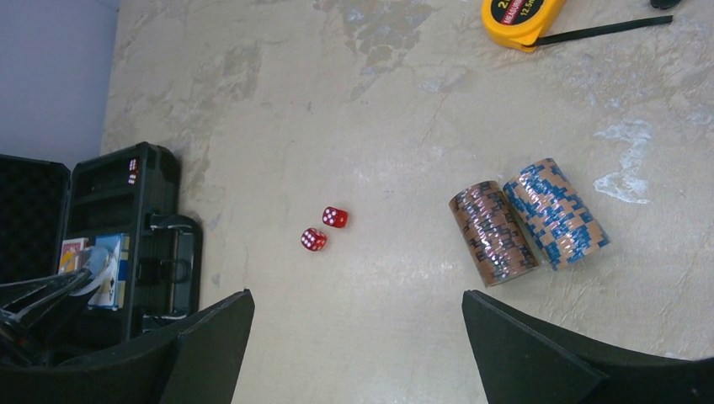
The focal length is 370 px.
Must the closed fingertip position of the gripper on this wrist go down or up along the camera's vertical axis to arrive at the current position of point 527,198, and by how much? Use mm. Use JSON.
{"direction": "up", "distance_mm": 41}

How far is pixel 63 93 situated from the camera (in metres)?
0.63

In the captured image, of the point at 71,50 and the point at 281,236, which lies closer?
the point at 281,236

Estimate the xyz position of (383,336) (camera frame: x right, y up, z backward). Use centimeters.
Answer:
(1.8, -11.4, -32.1)

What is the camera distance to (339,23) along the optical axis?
0.40 meters

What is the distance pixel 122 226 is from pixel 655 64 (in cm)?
57.1

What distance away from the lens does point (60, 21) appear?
0.64 metres

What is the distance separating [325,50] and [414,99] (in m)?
0.14

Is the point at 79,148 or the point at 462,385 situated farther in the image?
the point at 79,148

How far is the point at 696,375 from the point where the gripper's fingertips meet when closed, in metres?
0.11

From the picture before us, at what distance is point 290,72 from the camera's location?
16.96 inches

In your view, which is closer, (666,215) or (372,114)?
(666,215)

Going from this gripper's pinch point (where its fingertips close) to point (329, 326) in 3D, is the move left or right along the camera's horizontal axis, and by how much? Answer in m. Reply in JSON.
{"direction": "left", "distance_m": 0.030}

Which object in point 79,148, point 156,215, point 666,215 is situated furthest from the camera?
point 79,148

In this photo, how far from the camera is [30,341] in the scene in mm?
374

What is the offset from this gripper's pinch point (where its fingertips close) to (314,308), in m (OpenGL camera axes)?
(-0.046, -0.065, -0.217)

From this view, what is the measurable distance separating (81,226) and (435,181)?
0.54m

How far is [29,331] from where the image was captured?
0.37 metres

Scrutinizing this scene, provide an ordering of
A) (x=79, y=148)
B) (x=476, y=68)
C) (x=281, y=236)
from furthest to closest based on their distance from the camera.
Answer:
(x=79, y=148), (x=281, y=236), (x=476, y=68)

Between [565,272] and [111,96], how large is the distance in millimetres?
762

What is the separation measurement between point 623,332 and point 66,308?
528 mm

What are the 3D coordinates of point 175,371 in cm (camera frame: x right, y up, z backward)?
(-4.3, -3.8, -8.3)

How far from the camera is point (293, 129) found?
1.357 feet

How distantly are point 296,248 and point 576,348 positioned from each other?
0.33 metres

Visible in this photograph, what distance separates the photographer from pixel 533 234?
246 mm

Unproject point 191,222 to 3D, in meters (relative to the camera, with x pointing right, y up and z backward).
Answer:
(-0.216, -0.020, -0.458)

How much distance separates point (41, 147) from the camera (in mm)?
600
